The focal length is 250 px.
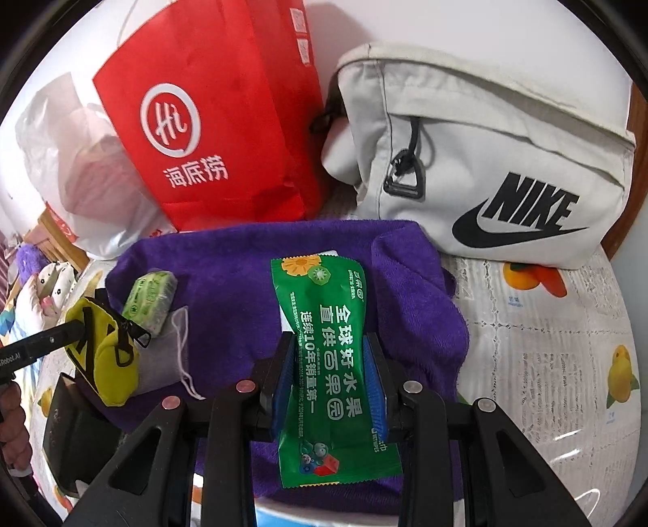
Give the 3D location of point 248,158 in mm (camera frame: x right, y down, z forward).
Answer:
(-71, -104, 196)

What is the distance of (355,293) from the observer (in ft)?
0.43

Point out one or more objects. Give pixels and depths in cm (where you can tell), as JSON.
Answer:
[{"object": "dark box", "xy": [71, 429]}, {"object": "grey Nike bag", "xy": [486, 154], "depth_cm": 13.6}, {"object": "yellow pouch", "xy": [107, 356]}, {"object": "green tissue pack", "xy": [152, 299], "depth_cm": 20.5}, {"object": "grey drawstring bag", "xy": [162, 364], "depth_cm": 18.0}]

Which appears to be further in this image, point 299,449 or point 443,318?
point 443,318

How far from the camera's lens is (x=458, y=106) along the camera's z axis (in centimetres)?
12.7

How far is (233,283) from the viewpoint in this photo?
229mm

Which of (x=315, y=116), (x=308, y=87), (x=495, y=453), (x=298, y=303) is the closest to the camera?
(x=495, y=453)

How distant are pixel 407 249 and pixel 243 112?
169 mm

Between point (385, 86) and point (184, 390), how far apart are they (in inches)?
11.32

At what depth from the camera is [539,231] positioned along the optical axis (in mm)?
153

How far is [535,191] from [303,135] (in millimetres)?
206

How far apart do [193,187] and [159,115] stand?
0.311 ft

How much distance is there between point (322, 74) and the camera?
0.21 m

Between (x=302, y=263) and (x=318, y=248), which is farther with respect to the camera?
(x=318, y=248)

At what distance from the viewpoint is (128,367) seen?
5.04 inches

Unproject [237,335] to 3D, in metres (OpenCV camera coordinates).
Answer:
(-0.077, 0.049, 0.195)

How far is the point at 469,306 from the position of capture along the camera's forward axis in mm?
185

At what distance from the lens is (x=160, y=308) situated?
0.675ft
